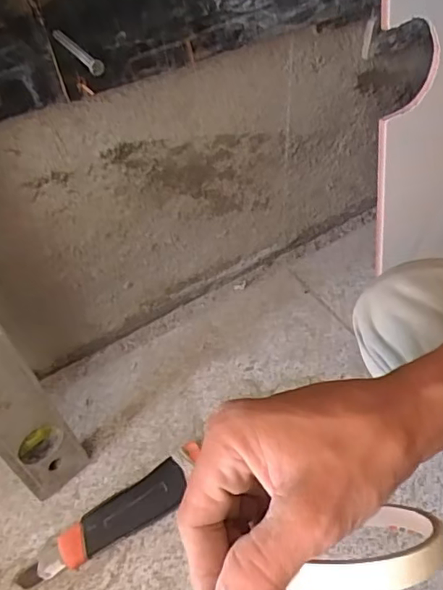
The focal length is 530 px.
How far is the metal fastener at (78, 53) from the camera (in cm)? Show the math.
Opposite edges: (55, 29), (102, 74)
Physical span parallel to the image plane ≈ 3.4 cm
Apparent span = sqrt((102 - 55)^2 + (74 - 29)^2) = 65 px
Depth = focal length * physical span / apparent span = 530 * 3.4 / 65 = 27.7 cm
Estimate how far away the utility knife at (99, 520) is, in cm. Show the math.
Opposite edges: (14, 580), (199, 452)
Physical span parallel to the image plane ≈ 17.7 cm
Apparent span = sqrt((199 - 14)^2 + (580 - 452)^2) = 225 px
Depth = focal length * physical span / apparent span = 530 * 17.7 / 225 = 41.7 cm
